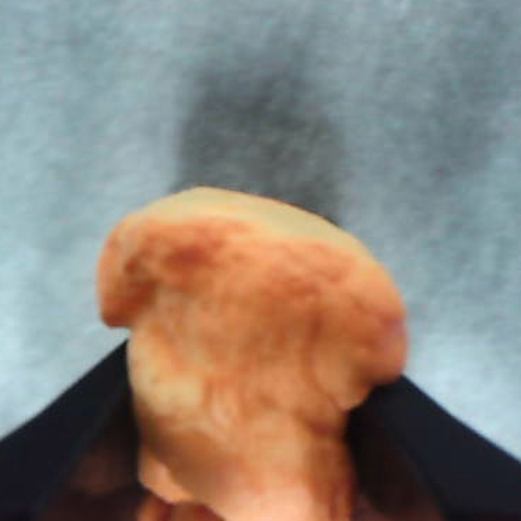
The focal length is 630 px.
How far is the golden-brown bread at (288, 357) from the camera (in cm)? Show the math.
Physical size: about 3.9 cm
Opposite edges: (128, 357), (405, 357)
Size in pixels = 405 - 128 = 277 px
Distance from the camera = focal length * physical size / size in pixels = 630 * 3.9 / 277 = 8.9 cm
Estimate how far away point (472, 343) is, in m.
0.13
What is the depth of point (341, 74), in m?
0.12
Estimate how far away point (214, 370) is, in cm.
8.5
